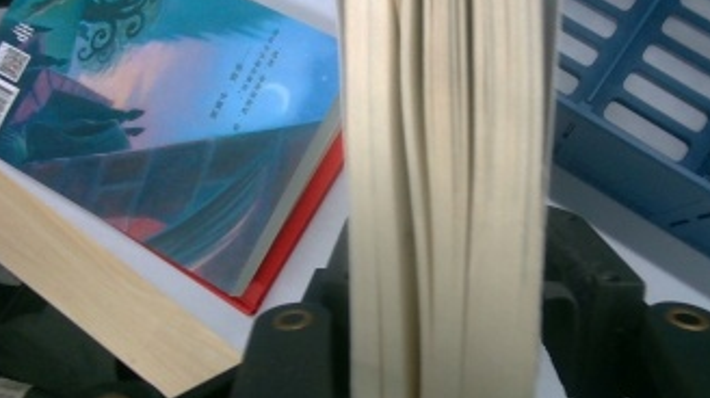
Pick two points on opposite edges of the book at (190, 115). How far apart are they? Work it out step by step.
Real size ≈ 24.8 cm
Edge pixels: (9, 7), (321, 194)
Apparent size = √((321 - 9)² + (194 - 7)²) = 364 px
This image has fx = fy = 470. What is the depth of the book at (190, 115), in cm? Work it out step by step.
Distance from the camera = focal length · real size / apparent size = 470 · 24.8 / 364 = 32.0 cm
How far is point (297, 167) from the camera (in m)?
0.286
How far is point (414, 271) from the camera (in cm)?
6.7
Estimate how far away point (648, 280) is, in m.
0.297
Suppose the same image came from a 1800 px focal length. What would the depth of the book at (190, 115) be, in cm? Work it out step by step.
Distance from the camera = focal length · real size / apparent size = 1800 · 24.8 / 364 = 122.6 cm
